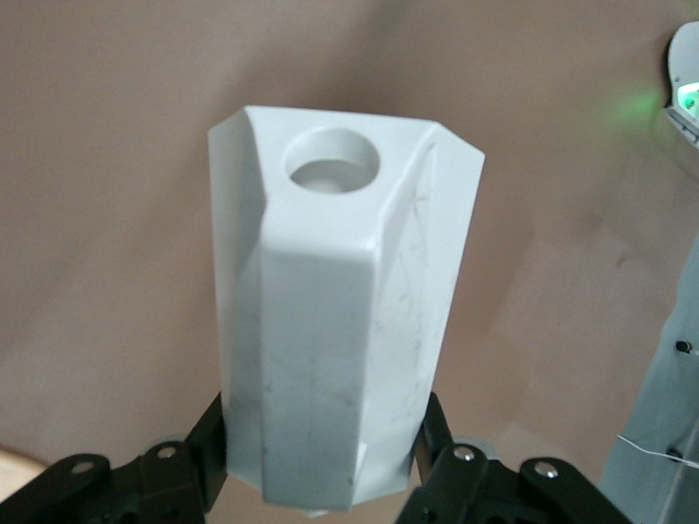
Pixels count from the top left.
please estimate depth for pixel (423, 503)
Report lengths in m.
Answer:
About 0.087 metres.
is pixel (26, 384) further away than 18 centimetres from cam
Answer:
Yes.
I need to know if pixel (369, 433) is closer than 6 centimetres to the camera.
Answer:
No.
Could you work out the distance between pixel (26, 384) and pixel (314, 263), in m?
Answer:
About 0.443 metres.
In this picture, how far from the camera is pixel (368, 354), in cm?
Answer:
About 9.4 centimetres.
